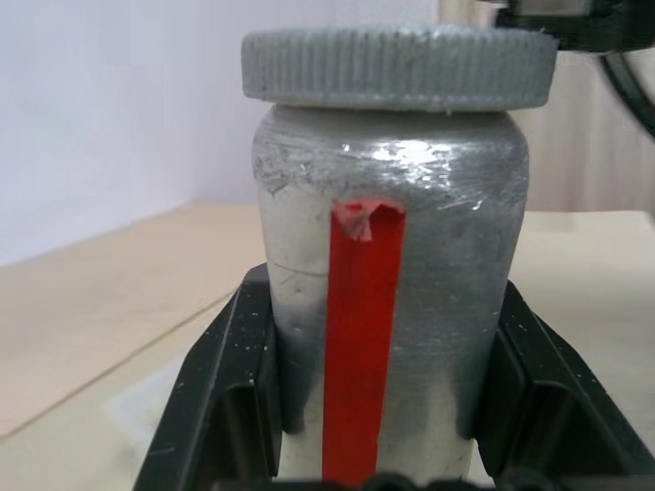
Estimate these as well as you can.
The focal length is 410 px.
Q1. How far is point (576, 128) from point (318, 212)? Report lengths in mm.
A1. 961 mm

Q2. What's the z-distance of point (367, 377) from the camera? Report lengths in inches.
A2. 2.4 in

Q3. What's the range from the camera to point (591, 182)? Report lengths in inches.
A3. 33.6 in

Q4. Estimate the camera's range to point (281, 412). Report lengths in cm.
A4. 7.4 cm

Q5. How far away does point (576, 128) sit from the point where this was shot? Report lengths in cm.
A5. 82.9 cm

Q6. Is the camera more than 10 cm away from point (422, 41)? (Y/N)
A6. N

